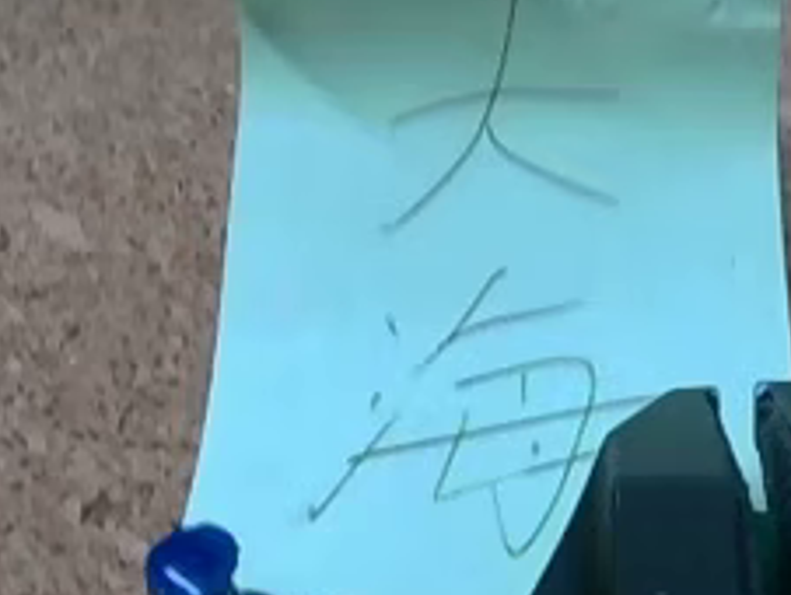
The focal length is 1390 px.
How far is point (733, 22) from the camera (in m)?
0.137
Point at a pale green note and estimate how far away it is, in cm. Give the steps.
Location: (505, 187)
Edge pixels: (222, 320), (785, 320)
Span in the image = 785 − 222 = 563 px
Actual span ≈ 5.1 cm
Distance from the camera = focal length × actual span ÷ span in the image = 1390 × 5.1 ÷ 563 = 12.6 cm
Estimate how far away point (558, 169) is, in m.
0.134
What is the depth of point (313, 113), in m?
0.138
